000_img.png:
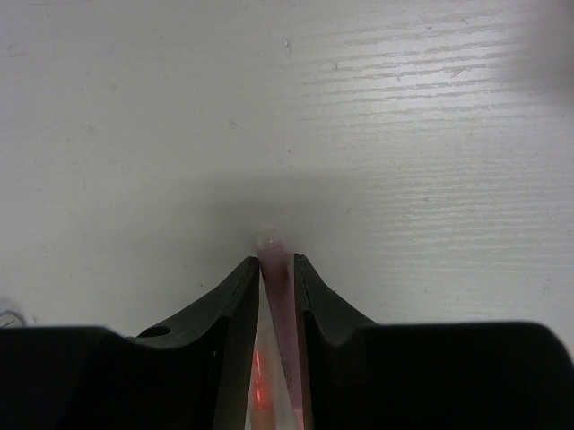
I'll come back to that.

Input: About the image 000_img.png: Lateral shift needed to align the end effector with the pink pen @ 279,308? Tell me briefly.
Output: About 0.001 m right, I think.
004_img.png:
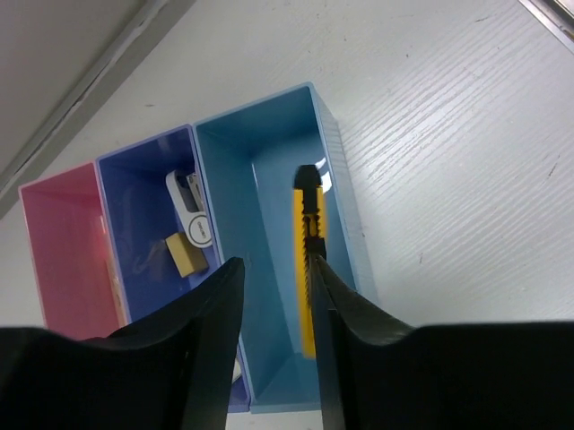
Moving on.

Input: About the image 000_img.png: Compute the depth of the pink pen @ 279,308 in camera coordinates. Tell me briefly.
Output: 0.159 m from the camera.
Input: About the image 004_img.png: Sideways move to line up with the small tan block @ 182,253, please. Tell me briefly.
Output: Close to 0.073 m left.
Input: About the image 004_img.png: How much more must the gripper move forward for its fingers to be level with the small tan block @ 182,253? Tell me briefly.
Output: About 0.067 m.
